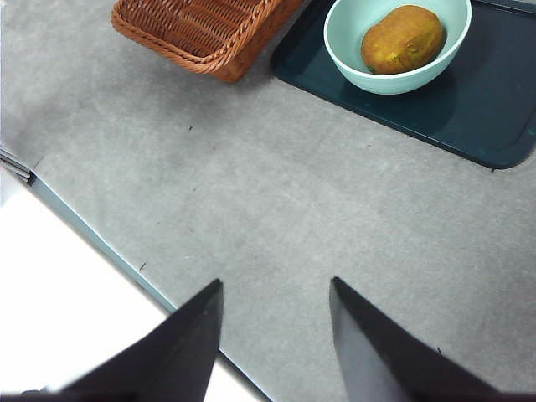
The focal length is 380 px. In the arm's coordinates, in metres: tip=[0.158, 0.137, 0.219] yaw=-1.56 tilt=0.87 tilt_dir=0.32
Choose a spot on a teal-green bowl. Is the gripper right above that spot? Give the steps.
Teal-green bowl: pixel (352, 50)
Going straight down, the gripper lands at: (359, 343)
Gap right in the picture ≈ 0.020 m
Gap up in the picture ≈ 0.264 m
Picture right, in the arm's axes = (cos(yaw), sin(yaw)) = (cos(-1.56), sin(-1.56)) = (0.011, -1.000)
Picture up, in the arm's axes = (-sin(yaw), cos(yaw)) = (1.000, 0.011)
Move = gap right × picture right + gap up × picture up = 0.020 × (0.011, -1.000) + 0.264 × (1.000, 0.011) = (0.264, -0.017) m
Goal = tip + move = (0.158, 0.137) + (0.264, -0.017) = (0.422, 0.120) m
Length of the move = √(0.264² + (-0.017)²) = 0.265 m
Lined up (within 0.02 m)? 0.265 ≥ 0.02, so no
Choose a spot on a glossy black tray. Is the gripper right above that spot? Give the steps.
Glossy black tray: pixel (469, 110)
Going straight down, the gripper lands at: (359, 343)
Gap right in the picture ≈ 0.112 m
Gap up in the picture ≈ 0.190 m
Picture right, in the arm's axes = (cos(yaw), sin(yaw)) = (cos(-1.56), sin(-1.56)) = (0.011, -1.000)
Picture up, in the arm's axes = (-sin(yaw), cos(yaw)) = (1.000, 0.011)
Move = gap right × picture right + gap up × picture up = 0.112 × (0.011, -1.000) + 0.190 × (1.000, 0.011) = (0.191, -0.110) m
Goal = tip + move = (0.158, 0.137) + (0.191, -0.110) = (0.349, 0.027) m
Length of the move = √(0.191² + (-0.110)²) = 0.220 m
Lined up (within 0.02 m)? 0.220 ≥ 0.02, so no
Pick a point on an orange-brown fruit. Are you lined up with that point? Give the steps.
Orange-brown fruit: pixel (402, 39)
Going straight down, the gripper lands at: (359, 343)
Gap right in the picture ≈ 0.064 m
Gap up in the picture ≈ 0.238 m
Picture right, in the arm's axes = (cos(yaw), sin(yaw)) = (cos(-1.56), sin(-1.56)) = (0.011, -1.000)
Picture up, in the arm's axes = (-sin(yaw), cos(yaw)) = (1.000, 0.011)
Move = gap right × picture right + gap up × picture up = 0.064 × (0.011, -1.000) + 0.238 × (1.000, 0.011) = (0.239, -0.061) m
Goal = tip + move = (0.158, 0.137) + (0.239, -0.061) = (0.397, 0.076) m
Length of the move = √(0.239² + (-0.061)²) = 0.247 m
Lined up (within 0.02 m)? 0.247 ≥ 0.02, so no
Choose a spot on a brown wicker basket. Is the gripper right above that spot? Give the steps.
Brown wicker basket: pixel (202, 28)
Going straight down, the gripper lands at: (359, 343)
Gap right in the picture ≈ -0.154 m
Gap up in the picture ≈ 0.360 m
Picture right, in the arm's axes = (cos(yaw), sin(yaw)) = (cos(-1.56), sin(-1.56)) = (0.011, -1.000)
Picture up, in the arm's axes = (-sin(yaw), cos(yaw)) = (1.000, 0.011)
Move = gap right × picture right + gap up × picture up = -0.154 × (0.011, -1.000) + 0.360 × (1.000, 0.011) = (0.358, 0.158) m
Goal = tip + move = (0.158, 0.137) + (0.358, 0.158) = (0.516, 0.295) m
Length of the move = √(0.358² + 0.158²) = 0.391 m
Lined up (within 0.02 m)? 0.391 ≥ 0.02, so no
